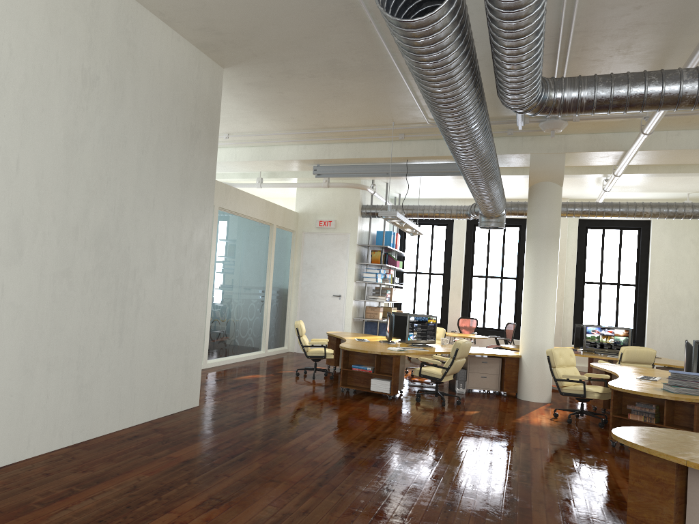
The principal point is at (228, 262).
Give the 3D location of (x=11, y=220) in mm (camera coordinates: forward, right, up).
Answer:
(4869, -1748, 338)

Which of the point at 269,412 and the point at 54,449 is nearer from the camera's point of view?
the point at 54,449

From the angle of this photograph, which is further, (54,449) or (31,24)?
(54,449)

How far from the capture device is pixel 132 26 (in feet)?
20.3

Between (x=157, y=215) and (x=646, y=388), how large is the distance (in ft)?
19.8

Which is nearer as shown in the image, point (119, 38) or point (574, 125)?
point (119, 38)

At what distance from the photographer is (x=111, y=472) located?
16.3ft

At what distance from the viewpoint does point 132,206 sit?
6.33 meters

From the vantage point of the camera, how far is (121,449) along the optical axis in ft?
18.4

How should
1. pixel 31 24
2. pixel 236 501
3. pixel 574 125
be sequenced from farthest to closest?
pixel 574 125
pixel 31 24
pixel 236 501

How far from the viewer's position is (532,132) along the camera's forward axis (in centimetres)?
990

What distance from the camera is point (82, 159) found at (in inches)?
220

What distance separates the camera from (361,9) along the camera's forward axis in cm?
604

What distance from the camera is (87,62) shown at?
18.3 ft

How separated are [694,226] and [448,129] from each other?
1245cm

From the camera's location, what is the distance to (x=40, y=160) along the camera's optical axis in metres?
5.12

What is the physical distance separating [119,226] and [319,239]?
9521 millimetres

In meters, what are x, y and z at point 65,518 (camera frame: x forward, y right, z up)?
(3.98, -1.07, -1.69)

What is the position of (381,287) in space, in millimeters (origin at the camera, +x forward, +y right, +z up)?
(16072, 4072, -680)

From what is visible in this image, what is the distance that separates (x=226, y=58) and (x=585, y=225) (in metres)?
12.6

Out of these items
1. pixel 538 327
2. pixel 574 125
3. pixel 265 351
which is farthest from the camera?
pixel 265 351

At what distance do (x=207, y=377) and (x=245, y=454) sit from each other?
446 cm

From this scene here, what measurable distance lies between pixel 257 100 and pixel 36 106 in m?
4.85
